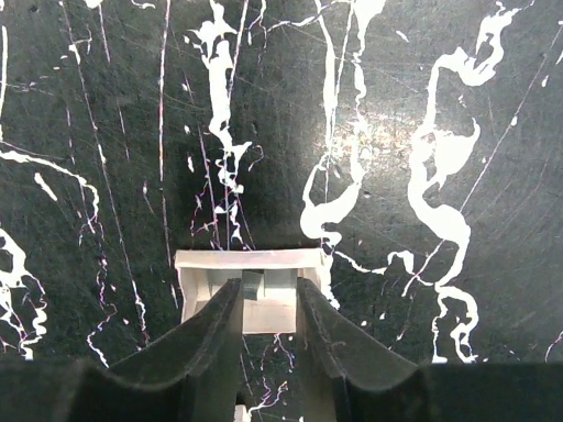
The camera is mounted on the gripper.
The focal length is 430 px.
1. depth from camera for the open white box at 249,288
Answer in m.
Around 0.167 metres.
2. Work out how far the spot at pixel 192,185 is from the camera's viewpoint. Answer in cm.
Around 15.2 centimetres.
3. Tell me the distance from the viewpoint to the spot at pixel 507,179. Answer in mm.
Around 157 millimetres.
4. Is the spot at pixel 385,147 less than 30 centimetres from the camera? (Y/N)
Y.
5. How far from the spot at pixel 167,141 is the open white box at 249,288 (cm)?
Around 6.3 centimetres.
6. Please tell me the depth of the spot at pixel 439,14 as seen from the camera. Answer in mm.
Around 134 millimetres.
